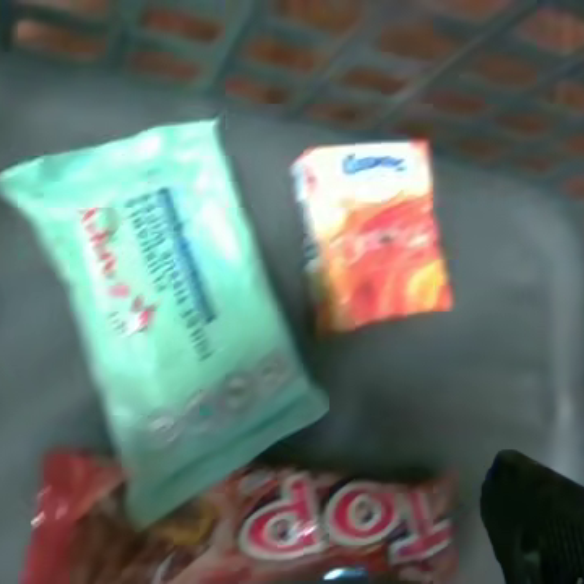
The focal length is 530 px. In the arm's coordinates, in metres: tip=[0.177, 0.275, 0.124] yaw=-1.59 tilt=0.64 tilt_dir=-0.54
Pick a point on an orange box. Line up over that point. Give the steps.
Orange box: pixel (375, 261)
Where the gripper would land: (123, 406)
Error right in the image ≈ 0.091 m
Error up in the image ≈ 0.057 m
Image right, in the arm's axes = (cos(yaw), sin(yaw)) = (cos(-1.59), sin(-1.59)) = (-0.019, -1.000)
Image up, in the arm's axes = (-sin(yaw), cos(yaw)) = (1.000, -0.019)
Move = error right × image right + error up × image up = 0.091 × (-0.019, -1.000) + 0.057 × (1.000, -0.019) = (0.055, -0.092) m
Goal = tip + move = (0.177, 0.275) + (0.055, -0.092) = (0.232, 0.183) m
Distance to move = √(0.055² + (-0.092)²) = 0.107 m
Lined up before moving (within 0.02 m)? 0.107 ≥ 0.02, so no
